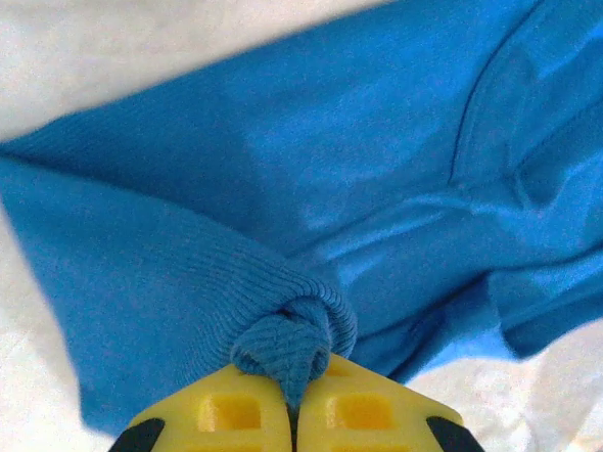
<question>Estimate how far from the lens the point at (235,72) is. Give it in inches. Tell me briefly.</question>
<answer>The point at (235,72) is at a depth of 5.3 inches.</answer>
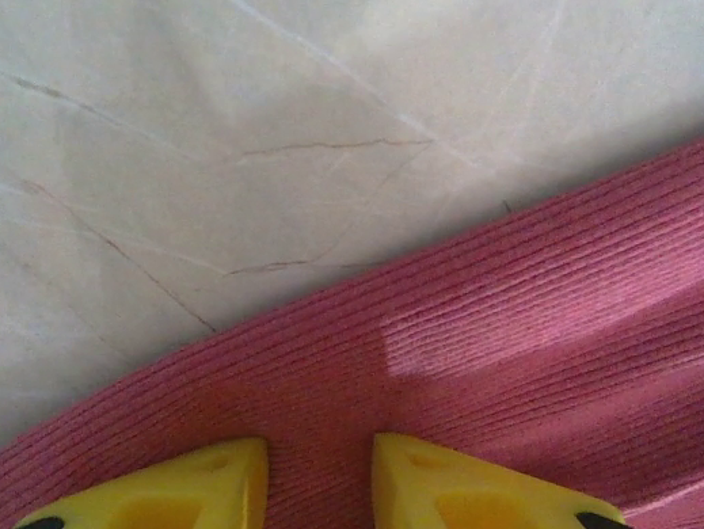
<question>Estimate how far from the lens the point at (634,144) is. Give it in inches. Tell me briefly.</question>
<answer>The point at (634,144) is at a depth of 3.0 inches.</answer>
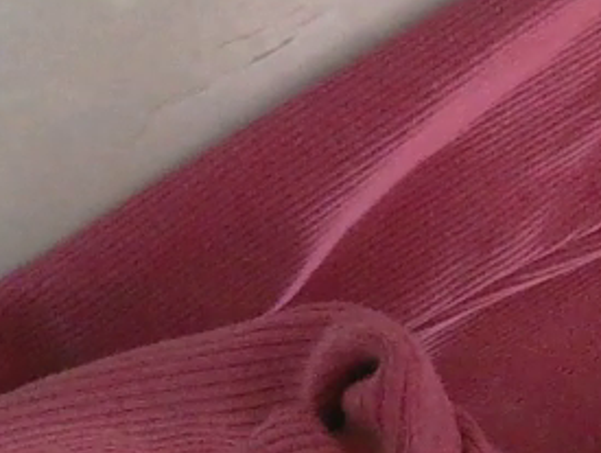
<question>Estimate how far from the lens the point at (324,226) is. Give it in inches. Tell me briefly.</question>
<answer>The point at (324,226) is at a depth of 6.1 inches.</answer>
